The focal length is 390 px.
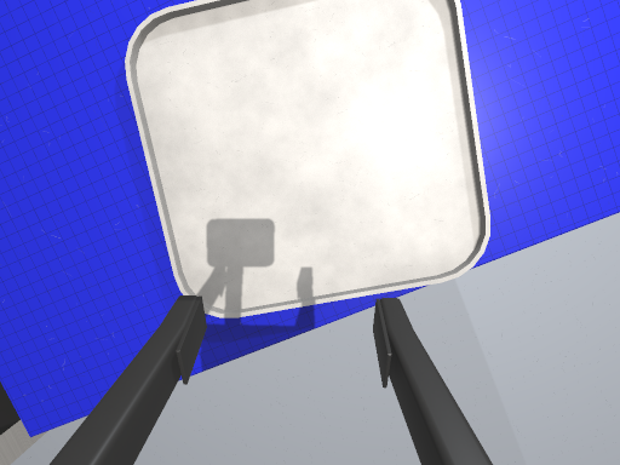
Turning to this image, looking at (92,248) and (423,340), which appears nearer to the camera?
(92,248)

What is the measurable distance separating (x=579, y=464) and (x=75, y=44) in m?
1.859

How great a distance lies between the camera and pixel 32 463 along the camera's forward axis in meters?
1.510

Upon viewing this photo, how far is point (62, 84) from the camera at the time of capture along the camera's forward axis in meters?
0.397

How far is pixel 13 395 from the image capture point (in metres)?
0.447

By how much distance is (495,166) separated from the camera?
386 mm

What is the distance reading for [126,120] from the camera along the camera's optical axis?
39.9 centimetres

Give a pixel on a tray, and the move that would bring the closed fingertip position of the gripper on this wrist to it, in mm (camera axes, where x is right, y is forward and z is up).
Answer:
(310, 148), offset (9, 227, 117)

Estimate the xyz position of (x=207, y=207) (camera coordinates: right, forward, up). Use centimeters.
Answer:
(-10.5, 40.3, 2.6)

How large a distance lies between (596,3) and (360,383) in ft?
4.202

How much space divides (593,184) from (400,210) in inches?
7.44

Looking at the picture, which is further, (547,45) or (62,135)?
(62,135)

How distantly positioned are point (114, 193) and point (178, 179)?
71 mm

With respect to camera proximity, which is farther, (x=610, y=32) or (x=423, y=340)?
(x=423, y=340)

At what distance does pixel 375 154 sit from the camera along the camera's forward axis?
0.388 meters

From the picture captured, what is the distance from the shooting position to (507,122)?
0.380 meters

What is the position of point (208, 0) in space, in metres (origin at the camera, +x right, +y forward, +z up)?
(-0.094, 0.364, 0.215)

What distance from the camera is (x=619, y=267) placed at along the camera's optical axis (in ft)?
4.255
